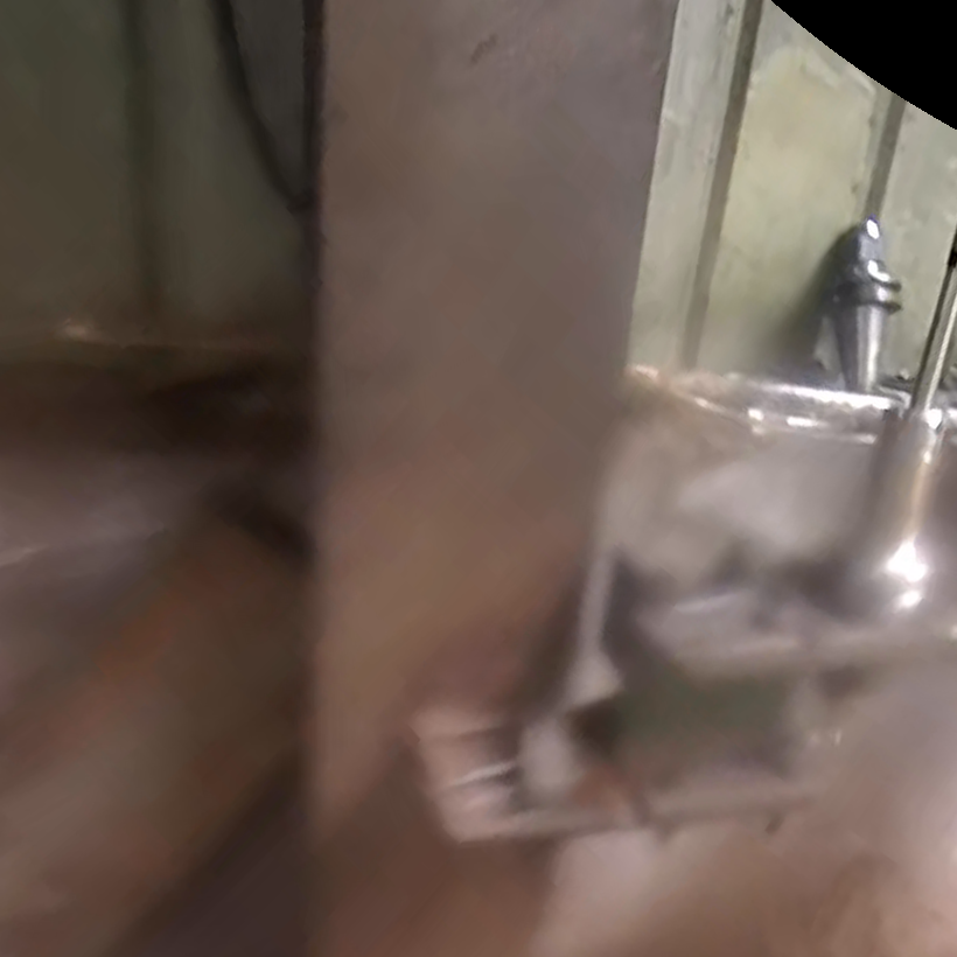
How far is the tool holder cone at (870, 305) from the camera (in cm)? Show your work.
Opposite edges: (868, 217), (868, 393)
Actual size ≈ 22.9 cm
Size in pixels = 393 − 217 = 176 px
Focal length ≈ 860 px
Distance from the camera = focal length × actual size ÷ size in pixels = 860 × 22.9 ÷ 176 = 111.9 cm
